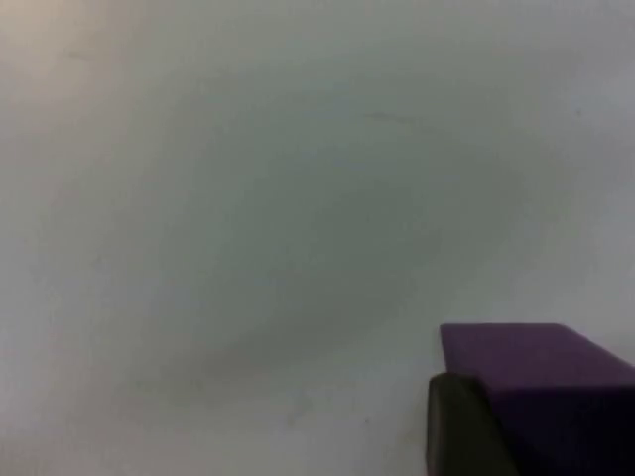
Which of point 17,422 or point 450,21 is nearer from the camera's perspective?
point 17,422

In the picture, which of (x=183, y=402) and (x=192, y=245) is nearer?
(x=183, y=402)

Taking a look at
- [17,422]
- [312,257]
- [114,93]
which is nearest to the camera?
[17,422]

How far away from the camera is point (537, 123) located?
0.699 feet

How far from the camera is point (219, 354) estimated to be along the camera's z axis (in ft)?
0.509

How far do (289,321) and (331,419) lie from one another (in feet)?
0.096

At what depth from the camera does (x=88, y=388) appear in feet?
0.489

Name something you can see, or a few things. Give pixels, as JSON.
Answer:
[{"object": "block", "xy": [536, 362]}]

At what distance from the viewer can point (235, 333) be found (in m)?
0.159

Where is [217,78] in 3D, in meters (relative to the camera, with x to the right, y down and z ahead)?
(-0.036, -0.065, 0.223)

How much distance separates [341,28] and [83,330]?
0.517 feet

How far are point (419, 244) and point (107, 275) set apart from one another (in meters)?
0.089

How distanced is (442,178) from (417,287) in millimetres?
44

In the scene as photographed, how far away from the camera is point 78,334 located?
0.517 feet

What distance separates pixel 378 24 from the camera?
0.247m

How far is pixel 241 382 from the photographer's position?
0.494 ft

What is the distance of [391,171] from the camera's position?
7.75 inches

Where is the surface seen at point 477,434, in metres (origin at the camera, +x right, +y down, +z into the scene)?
(0.024, 0.027, 0.092)
